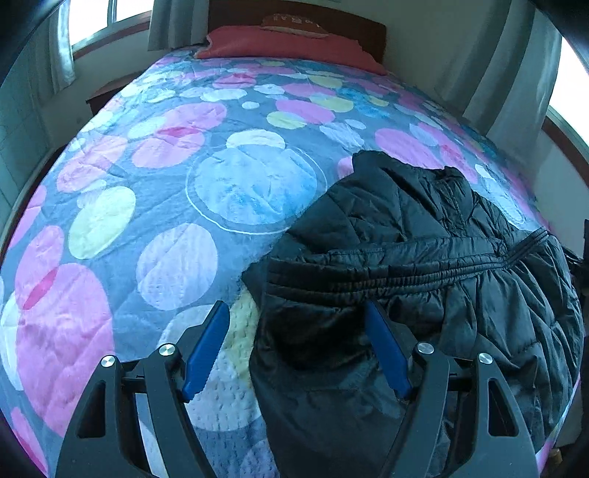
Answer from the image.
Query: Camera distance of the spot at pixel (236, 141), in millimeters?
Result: Around 280 millimeters
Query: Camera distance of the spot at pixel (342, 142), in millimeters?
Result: Around 324 millimeters
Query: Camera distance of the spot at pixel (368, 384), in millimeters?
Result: Around 128 millimeters
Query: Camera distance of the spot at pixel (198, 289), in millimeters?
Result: Around 157 millimeters
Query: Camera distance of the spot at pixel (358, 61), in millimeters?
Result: Around 843 millimeters
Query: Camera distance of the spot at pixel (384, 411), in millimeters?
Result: Around 117 millimeters
